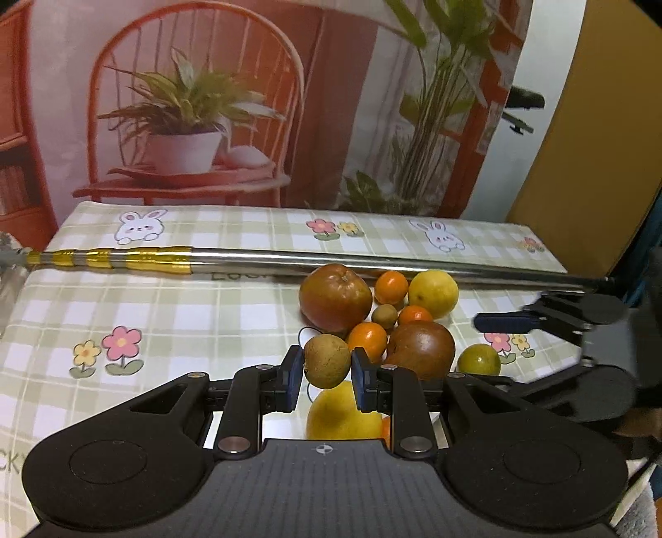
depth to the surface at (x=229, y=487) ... 4.6 centimetres
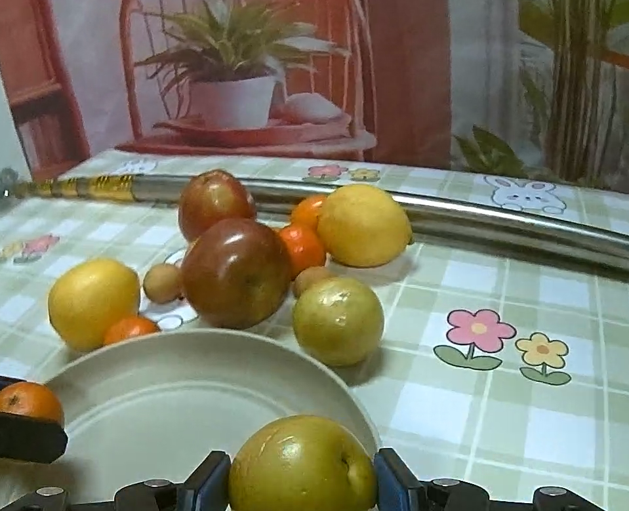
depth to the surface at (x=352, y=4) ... 63.0 centimetres
